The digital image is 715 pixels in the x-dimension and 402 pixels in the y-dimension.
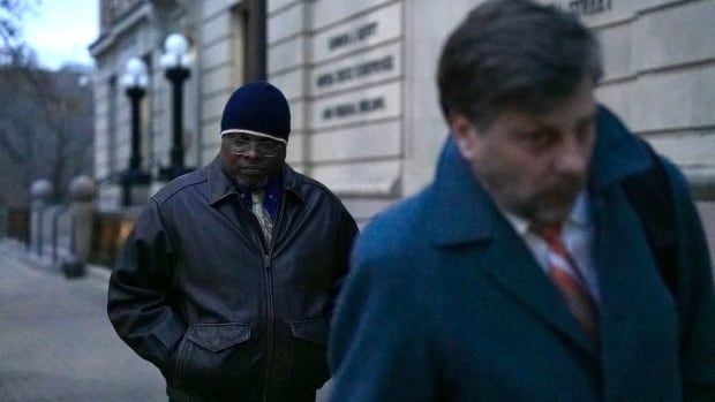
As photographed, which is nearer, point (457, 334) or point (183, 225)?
point (457, 334)

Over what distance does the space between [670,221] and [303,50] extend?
15.7 meters

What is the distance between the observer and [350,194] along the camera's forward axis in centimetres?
1548

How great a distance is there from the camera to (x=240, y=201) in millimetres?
3721

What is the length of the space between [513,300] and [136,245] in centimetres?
220

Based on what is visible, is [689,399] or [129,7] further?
[129,7]

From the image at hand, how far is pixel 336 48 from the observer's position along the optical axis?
16.4 meters

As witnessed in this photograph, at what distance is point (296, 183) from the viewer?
12.6 feet

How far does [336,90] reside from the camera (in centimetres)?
1639

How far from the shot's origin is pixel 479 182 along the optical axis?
1734mm

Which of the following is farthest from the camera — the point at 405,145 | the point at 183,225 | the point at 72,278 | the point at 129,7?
the point at 129,7

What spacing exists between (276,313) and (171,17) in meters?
22.4

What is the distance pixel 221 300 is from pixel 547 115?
2.12 metres

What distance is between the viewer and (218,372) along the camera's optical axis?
11.6 ft

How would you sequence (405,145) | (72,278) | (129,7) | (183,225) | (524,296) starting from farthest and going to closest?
(129,7), (72,278), (405,145), (183,225), (524,296)

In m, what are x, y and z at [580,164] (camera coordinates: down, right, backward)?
(-0.06, 0.34, -1.67)

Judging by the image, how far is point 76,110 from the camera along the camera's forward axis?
4591 cm

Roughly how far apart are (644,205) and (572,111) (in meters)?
0.30

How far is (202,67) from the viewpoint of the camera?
22.6m

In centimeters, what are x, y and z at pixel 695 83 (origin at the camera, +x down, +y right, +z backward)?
(-96, 276, -886)

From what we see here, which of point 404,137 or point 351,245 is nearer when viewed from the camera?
point 351,245

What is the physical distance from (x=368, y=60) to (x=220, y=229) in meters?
11.7

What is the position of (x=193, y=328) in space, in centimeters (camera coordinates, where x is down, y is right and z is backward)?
(43, -55, -364)
